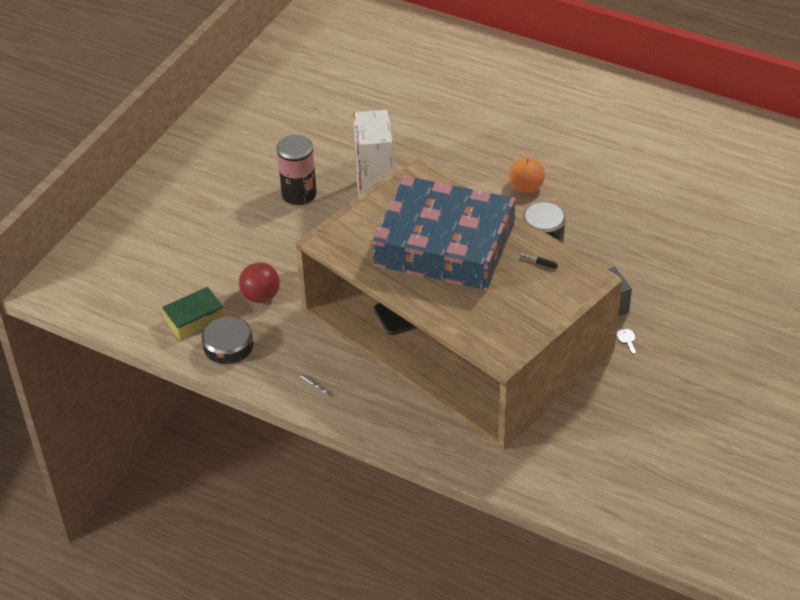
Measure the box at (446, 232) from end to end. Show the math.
Real size ~ 20.3 cm
Opposite edges: (383, 218), (505, 245)
Size in pixels = sqrt((505 - 383)**2 + (245 - 218)**2) = 125 px
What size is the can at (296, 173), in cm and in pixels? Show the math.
Real size ~ 13.1 cm
Opposite edges: (293, 135), (299, 204)
Size in pixels = sqrt((299 - 293)**2 + (204 - 135)**2) = 69 px
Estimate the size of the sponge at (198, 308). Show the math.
Real size ~ 9.5 cm
Opposite edges: (168, 324), (217, 300)
Size in pixels = sqrt((217 - 168)**2 + (324 - 300)**2) = 55 px
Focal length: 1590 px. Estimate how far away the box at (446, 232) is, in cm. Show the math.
Distance from the camera = focal length * real size / size in pixels = 1590 * 20.3 / 125 = 258.2 cm
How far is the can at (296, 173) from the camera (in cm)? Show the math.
Distance from the camera = focal length * real size / size in pixels = 1590 * 13.1 / 69 = 301.9 cm
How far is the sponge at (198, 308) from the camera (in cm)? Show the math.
Distance from the camera = focal length * real size / size in pixels = 1590 * 9.5 / 55 = 274.6 cm
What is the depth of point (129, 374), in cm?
330.1
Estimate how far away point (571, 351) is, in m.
2.55
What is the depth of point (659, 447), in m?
2.54
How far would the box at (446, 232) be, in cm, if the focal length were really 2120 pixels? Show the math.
Distance from the camera = focal length * real size / size in pixels = 2120 * 20.3 / 125 = 344.3 cm
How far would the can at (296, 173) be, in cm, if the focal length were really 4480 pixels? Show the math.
Distance from the camera = focal length * real size / size in pixels = 4480 * 13.1 / 69 = 850.6 cm
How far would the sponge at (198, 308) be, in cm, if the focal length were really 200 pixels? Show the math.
Distance from the camera = focal length * real size / size in pixels = 200 * 9.5 / 55 = 34.5 cm
